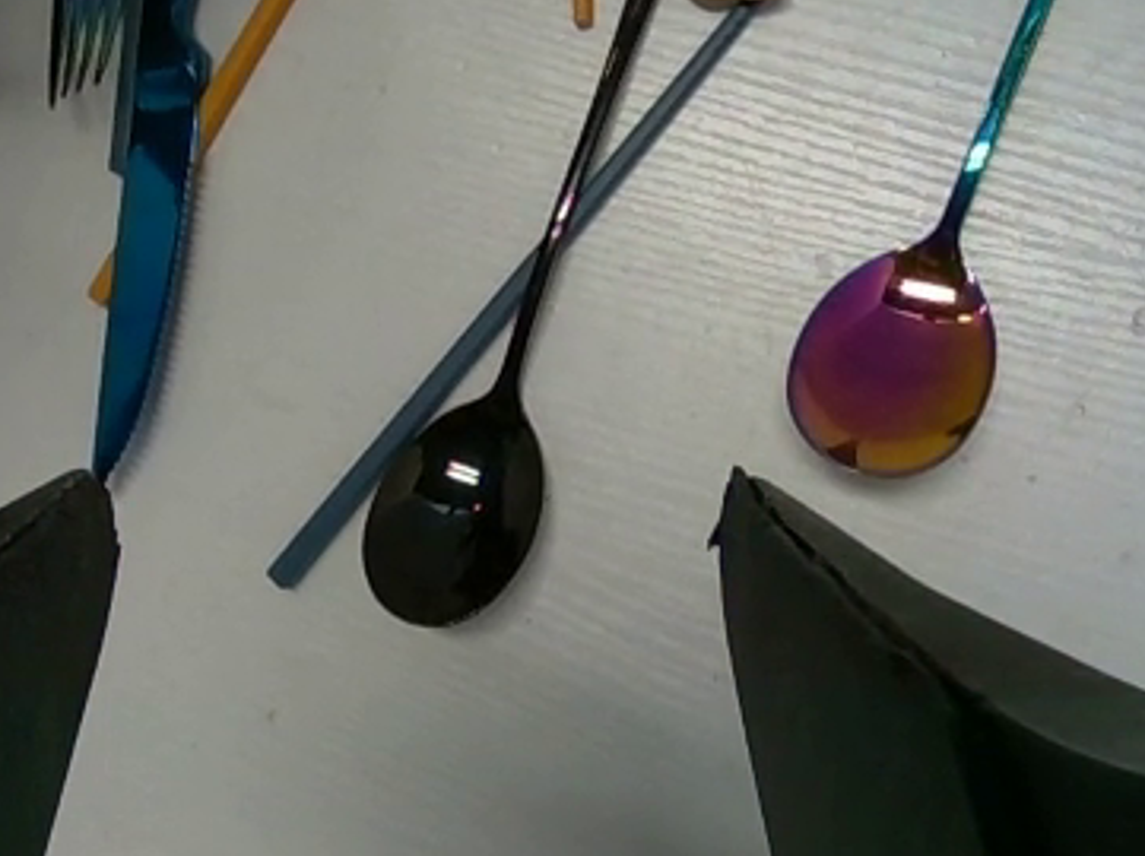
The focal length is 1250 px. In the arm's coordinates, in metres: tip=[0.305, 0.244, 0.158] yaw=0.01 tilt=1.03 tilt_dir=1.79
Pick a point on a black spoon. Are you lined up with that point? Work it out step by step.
Black spoon: pixel (455, 508)
Going straight down, the gripper lands at: (644, 502)
Offset right in the picture ≈ -0.038 m
Offset up in the picture ≈ -0.002 m
Picture right, in the arm's axes = (cos(yaw), sin(yaw)) = (cos(0.01), sin(0.01)) = (1.000, 0.010)
Picture up, in the arm's axes = (-sin(yaw), cos(yaw)) = (-0.010, 1.000)
Move = offset right × picture right + offset up × picture up = -0.038 × (1.000, 0.010) + (-0.002) × (-0.010, 1.000) = (-0.038, -0.002) m
Goal = tip + move = (0.305, 0.244) + (-0.038, -0.002) = (0.267, 0.242) m
Distance to move = √((-0.038)² + (-0.002)²) = 0.038 m
Lined up (within 0.02 m)? 0.038 ≥ 0.02, so no
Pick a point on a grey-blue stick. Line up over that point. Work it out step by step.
Grey-blue stick: pixel (483, 331)
Going straight down, the gripper lands at: (644, 502)
Offset right in the picture ≈ -0.038 m
Offset up in the picture ≈ 0.040 m
Picture right, in the arm's axes = (cos(yaw), sin(yaw)) = (cos(0.01), sin(0.01)) = (1.000, 0.010)
Picture up, in the arm's axes = (-sin(yaw), cos(yaw)) = (-0.010, 1.000)
Move = offset right × picture right + offset up × picture up = -0.038 × (1.000, 0.010) + 0.040 × (-0.010, 1.000) = (-0.038, 0.040) m
Goal = tip + move = (0.305, 0.244) + (-0.038, 0.040) = (0.267, 0.284) m
Distance to move = √((-0.038)² + 0.040²) = 0.055 m
Lined up already (within 0.02 m)? 0.055 ≥ 0.02, so no
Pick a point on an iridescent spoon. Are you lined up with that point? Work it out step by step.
Iridescent spoon: pixel (892, 363)
Going straight down, the gripper lands at: (644, 502)
Offset right in the picture ≈ 0.055 m
Offset up in the picture ≈ 0.028 m
Picture right, in the arm's axes = (cos(yaw), sin(yaw)) = (cos(0.01), sin(0.01)) = (1.000, 0.010)
Picture up, in the arm's axes = (-sin(yaw), cos(yaw)) = (-0.010, 1.000)
Move = offset right × picture right + offset up × picture up = 0.055 × (1.000, 0.010) + 0.028 × (-0.010, 1.000) = (0.055, 0.029) m
Goal = tip + move = (0.305, 0.244) + (0.055, 0.029) = (0.360, 0.273) m
Distance to move = √(0.055² + 0.029²) = 0.062 m
Lined up (within 0.02 m)? 0.062 ≥ 0.02, so no
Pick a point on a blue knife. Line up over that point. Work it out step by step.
Blue knife: pixel (166, 64)
Going straight down, the gripper lands at: (644, 502)
Offset right in the picture ≈ -0.122 m
Offset up in the picture ≈ 0.113 m
Picture right, in the arm's axes = (cos(yaw), sin(yaw)) = (cos(0.01), sin(0.01)) = (1.000, 0.010)
Picture up, in the arm's axes = (-sin(yaw), cos(yaw)) = (-0.010, 1.000)
Move = offset right × picture right + offset up × picture up = -0.122 × (1.000, 0.010) + 0.113 × (-0.010, 1.000) = (-0.123, 0.112) m
Goal = tip + move = (0.305, 0.244) + (-0.123, 0.112) = (0.182, 0.356) m
Distance to move = √((-0.123)² + 0.112²) = 0.166 m
Lined up already (within 0.02 m)? 0.166 ≥ 0.02, so no
